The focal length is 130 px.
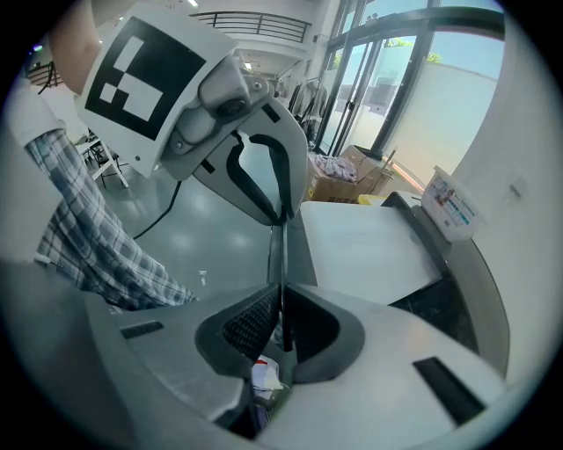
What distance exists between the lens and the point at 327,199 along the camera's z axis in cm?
123.3

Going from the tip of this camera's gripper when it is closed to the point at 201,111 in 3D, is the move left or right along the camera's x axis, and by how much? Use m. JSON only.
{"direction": "left", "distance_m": 0.046}

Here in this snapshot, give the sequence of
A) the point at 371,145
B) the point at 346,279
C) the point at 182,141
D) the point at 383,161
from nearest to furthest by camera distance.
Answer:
the point at 182,141 → the point at 346,279 → the point at 383,161 → the point at 371,145

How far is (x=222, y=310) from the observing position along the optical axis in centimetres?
5.7

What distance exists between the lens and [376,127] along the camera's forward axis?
133.4 cm

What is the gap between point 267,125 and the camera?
9.2cm

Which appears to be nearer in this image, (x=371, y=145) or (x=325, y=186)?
(x=325, y=186)

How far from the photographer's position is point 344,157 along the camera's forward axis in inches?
51.28

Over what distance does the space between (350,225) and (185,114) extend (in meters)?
0.24

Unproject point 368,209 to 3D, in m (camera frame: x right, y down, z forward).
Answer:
(0.171, -0.021, 0.241)

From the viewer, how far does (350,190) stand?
1146 millimetres

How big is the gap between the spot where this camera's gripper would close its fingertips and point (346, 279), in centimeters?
9.4

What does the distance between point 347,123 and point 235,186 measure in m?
2.58

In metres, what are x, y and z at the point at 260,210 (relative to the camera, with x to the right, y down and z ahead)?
(-0.024, -0.010, 0.140)

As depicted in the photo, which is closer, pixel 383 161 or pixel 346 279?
pixel 346 279

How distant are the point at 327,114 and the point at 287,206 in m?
3.26

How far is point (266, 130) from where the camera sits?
0.309 ft

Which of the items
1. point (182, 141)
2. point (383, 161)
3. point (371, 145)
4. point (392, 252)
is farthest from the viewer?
point (371, 145)

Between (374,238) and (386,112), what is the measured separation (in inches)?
78.49

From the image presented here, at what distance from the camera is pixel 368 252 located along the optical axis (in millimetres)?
168

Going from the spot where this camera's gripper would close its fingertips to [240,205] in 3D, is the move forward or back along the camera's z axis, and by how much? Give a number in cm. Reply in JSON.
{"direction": "forward", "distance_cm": 2.5}

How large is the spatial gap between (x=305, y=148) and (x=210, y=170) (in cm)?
8.7

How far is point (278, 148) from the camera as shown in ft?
0.36

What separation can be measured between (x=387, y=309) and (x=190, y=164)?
6.43 inches

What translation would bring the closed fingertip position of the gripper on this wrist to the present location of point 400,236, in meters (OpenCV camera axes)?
(0.221, -0.022, 0.089)

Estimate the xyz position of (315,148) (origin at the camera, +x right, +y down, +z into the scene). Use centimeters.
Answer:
(77.0, -170.7, 293.0)

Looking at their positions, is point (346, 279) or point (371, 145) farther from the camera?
point (371, 145)
